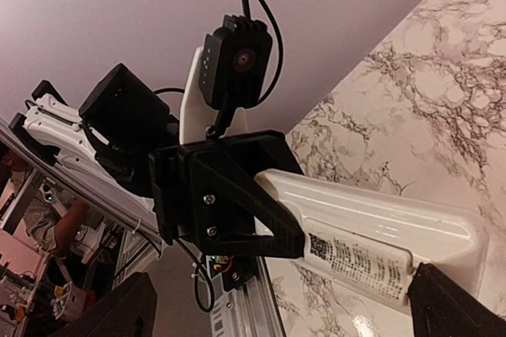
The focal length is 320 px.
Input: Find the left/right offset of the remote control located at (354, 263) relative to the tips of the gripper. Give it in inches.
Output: right 1.1
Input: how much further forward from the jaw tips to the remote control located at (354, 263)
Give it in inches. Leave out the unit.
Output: 0.8
